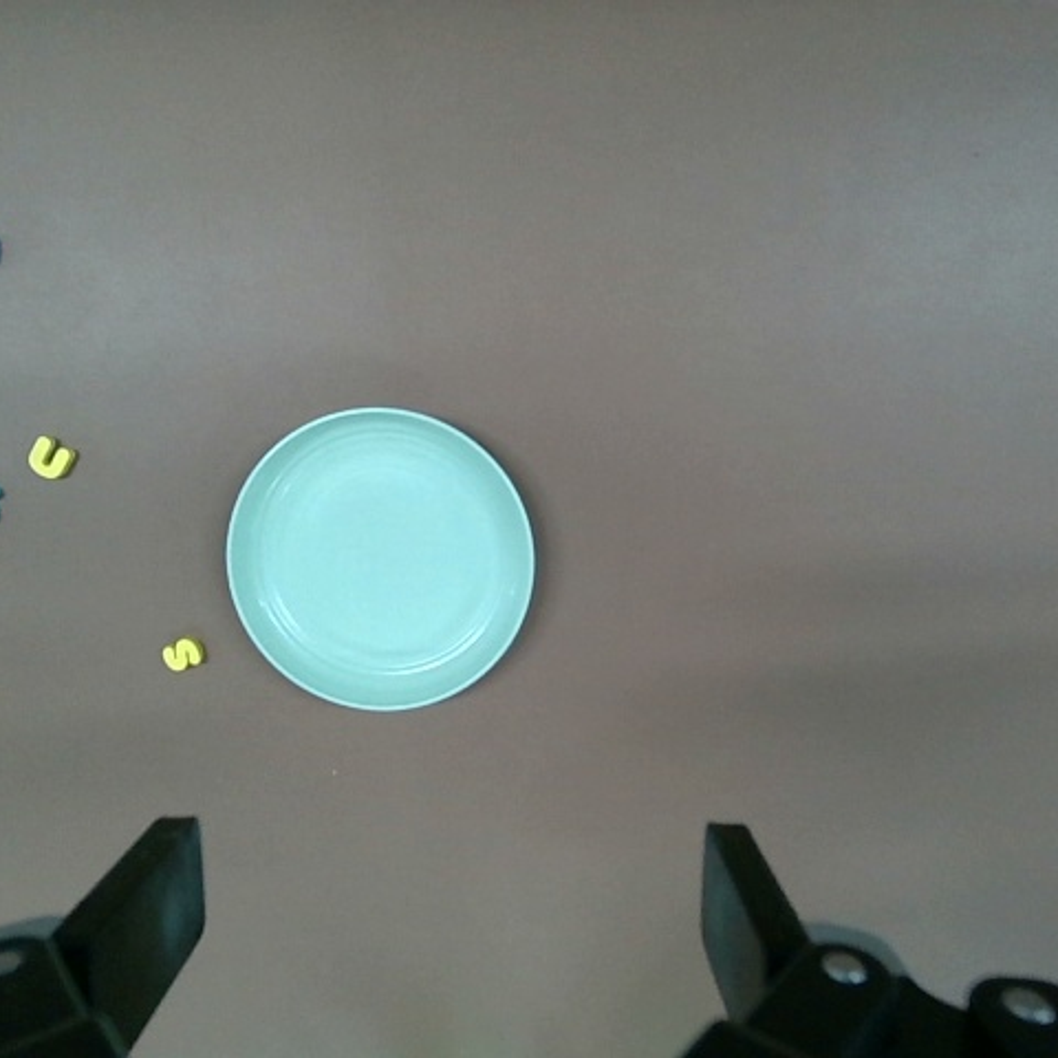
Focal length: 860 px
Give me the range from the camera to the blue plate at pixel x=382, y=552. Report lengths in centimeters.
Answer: It's 56.7 cm away.
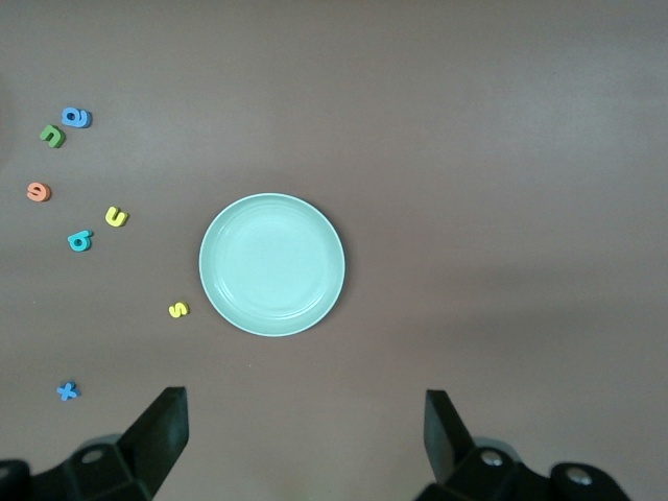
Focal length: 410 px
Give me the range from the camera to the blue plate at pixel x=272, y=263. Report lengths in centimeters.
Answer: It's 56.8 cm away.
